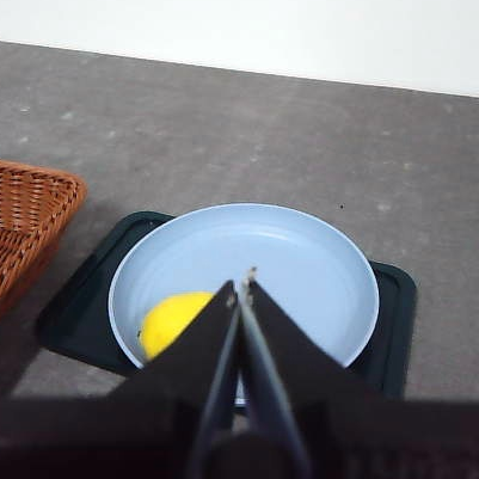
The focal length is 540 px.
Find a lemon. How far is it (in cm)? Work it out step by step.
Pixel: (171, 317)
Edge pixels: (142, 345), (196, 291)
Size in pixels = √((196 - 142)² + (345 - 291)²) = 76 px
Actual size ≈ 4.9 cm
Distance = focal length · actual size / size in pixels = 540 · 4.9 / 76 = 34.8 cm
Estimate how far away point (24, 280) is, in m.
0.42
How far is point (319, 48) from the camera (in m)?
0.76
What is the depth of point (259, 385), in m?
0.10
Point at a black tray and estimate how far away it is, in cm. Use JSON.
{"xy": [72, 326], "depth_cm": 40.6}
